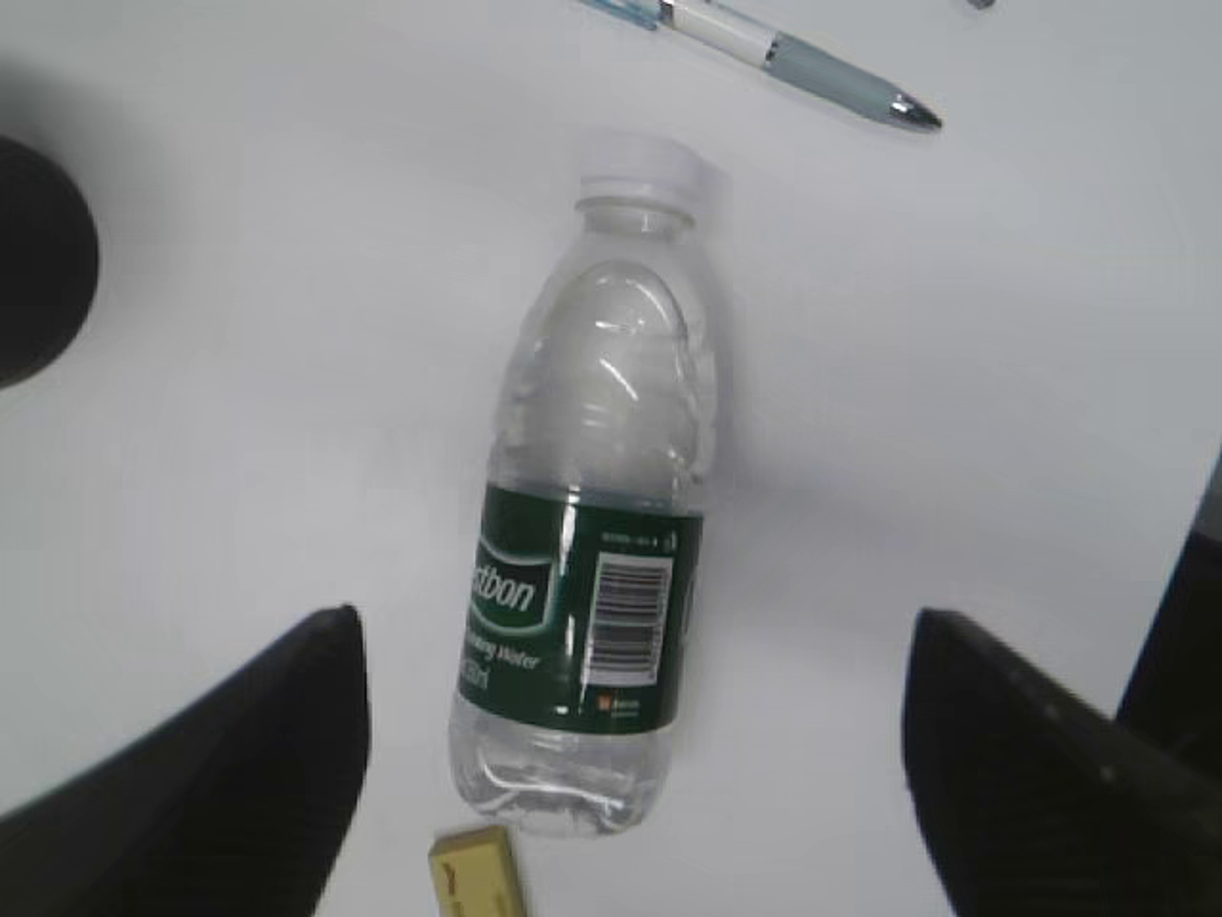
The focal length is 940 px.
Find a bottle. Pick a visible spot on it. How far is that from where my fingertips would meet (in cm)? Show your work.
Where the fingertips would meet: pixel (628, 670), depth ≈ 12.0 cm
Bottle: pixel (579, 610), depth ≈ 22.2 cm
Ahead = object depth − fingertip depth = 22.2 − 12.0 = 10.2 cm
Right of the fingertips ≈ -1.0 cm
Down from the fingertips ≈ 1.2 cm
Distance = √(ahead² + right² + down²) = √(10.2² + (-1.0)² + 1.2²) = 10.3 cm
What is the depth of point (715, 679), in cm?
27.8
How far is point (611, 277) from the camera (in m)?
0.246
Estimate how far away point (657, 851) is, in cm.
27.8
